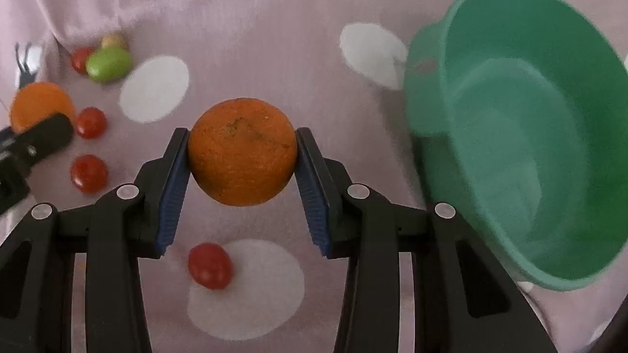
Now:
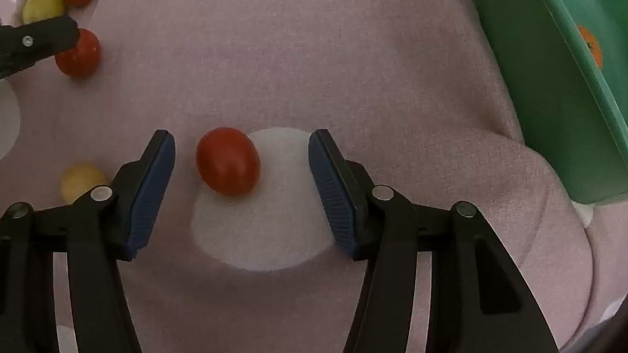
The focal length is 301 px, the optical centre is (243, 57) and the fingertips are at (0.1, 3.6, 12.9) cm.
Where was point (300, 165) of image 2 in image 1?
[262, 267]
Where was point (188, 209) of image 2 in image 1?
[183, 297]
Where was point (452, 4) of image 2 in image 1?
[388, 145]
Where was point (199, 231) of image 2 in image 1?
[192, 312]
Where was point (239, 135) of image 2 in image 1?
[218, 248]
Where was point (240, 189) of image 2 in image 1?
[220, 284]
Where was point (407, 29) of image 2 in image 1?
[351, 163]
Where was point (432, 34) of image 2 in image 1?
[372, 169]
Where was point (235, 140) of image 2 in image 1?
[215, 251]
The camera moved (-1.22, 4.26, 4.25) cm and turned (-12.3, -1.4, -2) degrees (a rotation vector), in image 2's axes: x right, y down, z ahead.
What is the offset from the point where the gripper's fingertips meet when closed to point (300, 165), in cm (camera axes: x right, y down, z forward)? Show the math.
Match in image 1: (262, 267)
Lens distortion: significant, but it mostly cancels in the depth
With the camera's turn undone = (262, 267) rotated by (12.3, 1.4, 2) degrees = (261, 183)
Parallax in x = 261 − 300 = -39 px
Pixels from centre = 261 − 243 = 18 px
Depth = (focal length × move right − pixels from centre × move ahead) ÷ parallax = (301 × (-1.22) − 18 × 4.25) ÷ (-39) = (-367.22 − 76.5) ÷ (-39) = -443.72 ÷ (-39) = 11.4 cm
Right of the camera ≈ 2.3 cm
Down from the camera ≈ 4.4 cm
Offset = (right, down, depth) − fingertips = (2.3, 4.4, 11.4) − (0.1, 3.6, 12.9) = (2.2, 0.8, -1.5) cm
If I closed now, would that point be between the fingertips? maybe
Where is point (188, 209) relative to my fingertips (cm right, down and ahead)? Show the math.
Match in image 1: (183, 297)
Lens distortion: too large to triangulate
Depth ≈ 12.0 cm
Right of the camera ≈ -2.4 cm
Down from the camera ≈ 6.7 cm
Offset = (right, down, depth) − fingertips = (-2.4, 6.7, 12.0) − (0.1, 3.6, 12.9) = (-2.5, 3.1, -0.9) cm
If I closed now, would that point be between the fingertips? no
